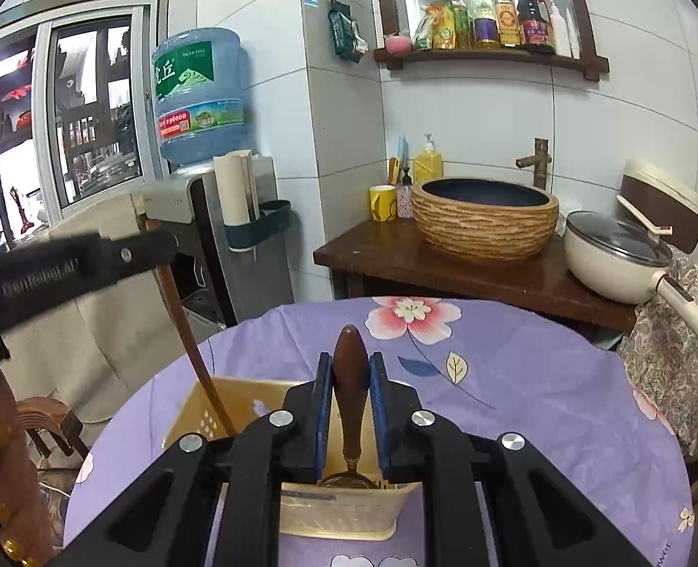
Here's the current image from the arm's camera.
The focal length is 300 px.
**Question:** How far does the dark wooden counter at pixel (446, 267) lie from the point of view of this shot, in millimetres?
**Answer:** 621mm

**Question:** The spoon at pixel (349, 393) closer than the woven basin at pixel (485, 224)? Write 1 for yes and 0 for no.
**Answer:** 1

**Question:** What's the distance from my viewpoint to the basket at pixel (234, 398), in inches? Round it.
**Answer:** 7in

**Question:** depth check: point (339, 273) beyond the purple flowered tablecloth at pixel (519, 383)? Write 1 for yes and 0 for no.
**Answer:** 1

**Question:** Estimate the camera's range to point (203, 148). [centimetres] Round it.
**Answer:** 65cm

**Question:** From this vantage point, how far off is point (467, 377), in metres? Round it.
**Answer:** 0.35m

